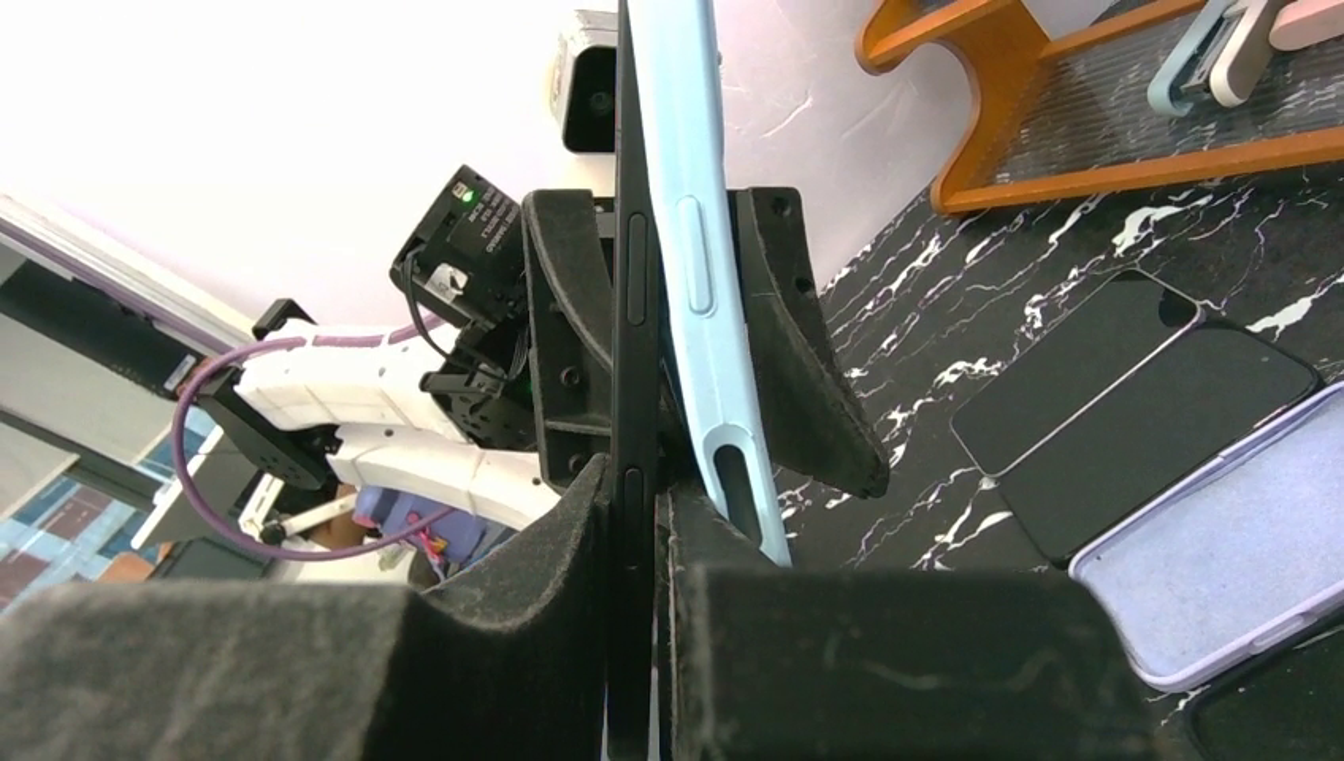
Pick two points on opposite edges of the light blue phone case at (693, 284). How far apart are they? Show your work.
Actual span: about 1.2 cm
Edges: (668, 288), (737, 279)
Span in the image = sqrt((737 - 668)^2 + (288 - 279)^2) = 70 px
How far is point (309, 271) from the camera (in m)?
0.71
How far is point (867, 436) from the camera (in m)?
0.20
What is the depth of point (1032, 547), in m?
0.37
